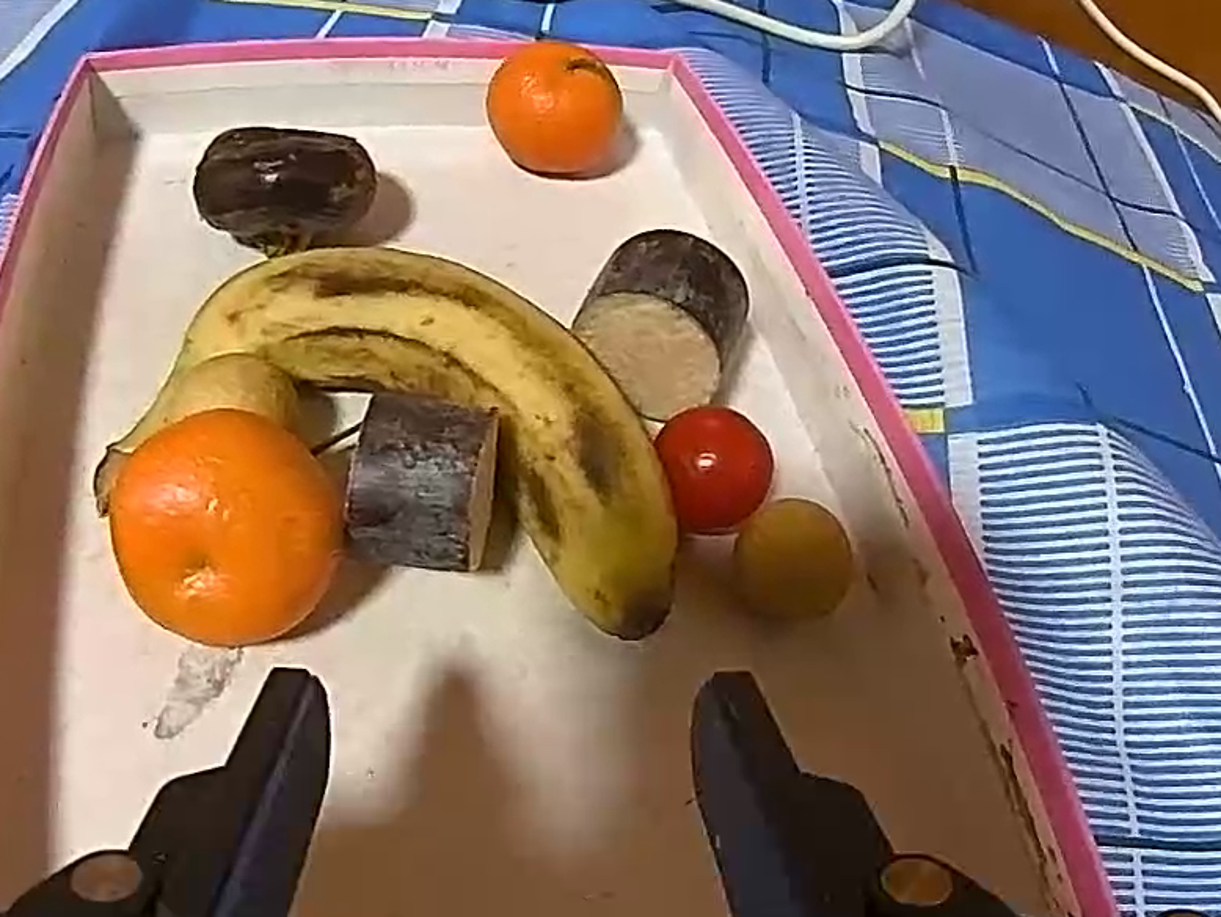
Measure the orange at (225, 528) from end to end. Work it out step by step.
True size: about 4.0 cm
Edge pixels: (225, 409), (225, 646)
Size in the image = 646 - 409 = 237 px
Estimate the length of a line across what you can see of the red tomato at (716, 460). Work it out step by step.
True size: about 2.5 cm
Edge pixels: (700, 406), (736, 525)
Size in the image = sqrt((736 - 700)^2 + (525 - 406)^2) = 124 px
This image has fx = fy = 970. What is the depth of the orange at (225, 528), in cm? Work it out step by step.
Depth = focal length * true size / size in the image = 970 * 4.0 / 237 = 16.4 cm
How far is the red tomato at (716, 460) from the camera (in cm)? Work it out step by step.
Depth = focal length * true size / size in the image = 970 * 2.5 / 124 = 19.6 cm
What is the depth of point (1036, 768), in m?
0.15
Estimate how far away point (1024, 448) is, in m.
0.22
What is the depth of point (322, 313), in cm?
20.0
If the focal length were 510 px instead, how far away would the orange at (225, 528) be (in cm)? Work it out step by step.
Depth = focal length * true size / size in the image = 510 * 4.0 / 237 = 8.6 cm
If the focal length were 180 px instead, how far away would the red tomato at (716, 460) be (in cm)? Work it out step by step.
Depth = focal length * true size / size in the image = 180 * 2.5 / 124 = 3.6 cm
